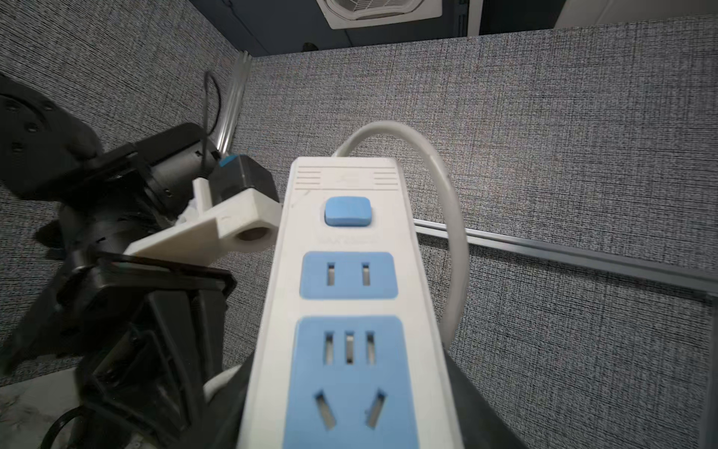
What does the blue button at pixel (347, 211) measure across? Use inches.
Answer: 0.5 inches
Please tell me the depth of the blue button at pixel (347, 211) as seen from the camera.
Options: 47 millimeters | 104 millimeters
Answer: 104 millimeters
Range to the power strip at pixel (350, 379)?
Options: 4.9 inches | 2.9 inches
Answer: 2.9 inches
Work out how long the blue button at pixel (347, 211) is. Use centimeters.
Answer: 1.9 centimeters
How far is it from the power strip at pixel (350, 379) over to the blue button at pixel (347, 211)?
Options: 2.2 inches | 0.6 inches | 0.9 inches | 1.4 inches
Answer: 2.2 inches
